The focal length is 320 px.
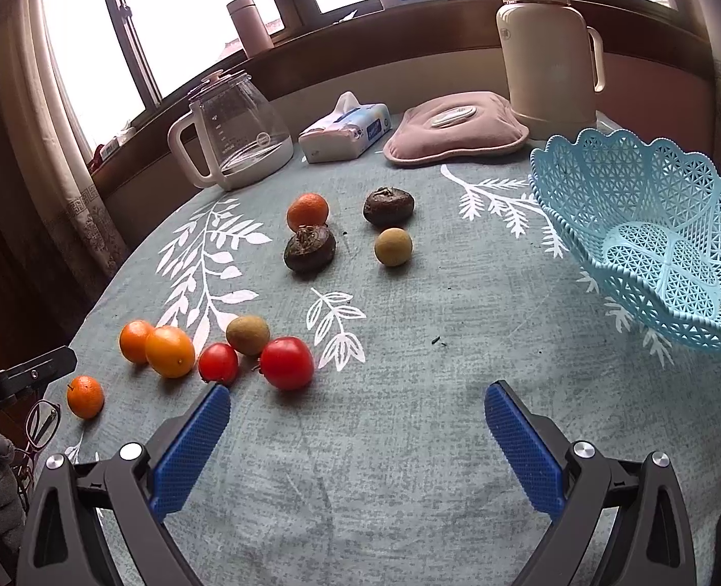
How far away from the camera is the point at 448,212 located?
0.798ft

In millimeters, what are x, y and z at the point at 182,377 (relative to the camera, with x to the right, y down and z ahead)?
(-130, 61, 197)

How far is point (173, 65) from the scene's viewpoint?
25.33 inches

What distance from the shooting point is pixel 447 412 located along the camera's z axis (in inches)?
5.13

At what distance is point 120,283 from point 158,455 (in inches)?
16.40

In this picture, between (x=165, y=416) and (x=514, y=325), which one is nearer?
(x=514, y=325)

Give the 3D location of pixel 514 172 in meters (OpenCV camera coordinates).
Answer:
(0.147, -0.115, 0.259)

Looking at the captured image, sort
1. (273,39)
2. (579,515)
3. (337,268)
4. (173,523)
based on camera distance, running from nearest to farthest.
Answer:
(579,515) → (173,523) → (337,268) → (273,39)

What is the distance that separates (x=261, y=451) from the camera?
0.139 meters

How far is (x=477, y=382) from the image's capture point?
0.137 meters

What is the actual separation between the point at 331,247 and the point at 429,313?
0.100 metres

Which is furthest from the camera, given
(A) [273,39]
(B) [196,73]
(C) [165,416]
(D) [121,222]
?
(D) [121,222]

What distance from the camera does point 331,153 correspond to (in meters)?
0.412

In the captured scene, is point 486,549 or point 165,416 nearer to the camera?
point 486,549

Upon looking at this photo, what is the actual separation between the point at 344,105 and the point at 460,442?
19.00 inches

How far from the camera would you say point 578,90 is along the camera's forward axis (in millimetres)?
247

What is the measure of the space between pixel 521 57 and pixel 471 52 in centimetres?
25.6

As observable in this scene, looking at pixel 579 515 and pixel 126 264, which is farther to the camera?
pixel 126 264

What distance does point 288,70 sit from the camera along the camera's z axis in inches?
20.73

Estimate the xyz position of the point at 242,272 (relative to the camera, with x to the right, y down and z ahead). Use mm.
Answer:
(-109, -19, 276)

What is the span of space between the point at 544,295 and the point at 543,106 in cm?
28.3

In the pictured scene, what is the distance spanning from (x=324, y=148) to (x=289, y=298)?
279 millimetres

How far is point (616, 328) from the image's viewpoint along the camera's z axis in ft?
0.415
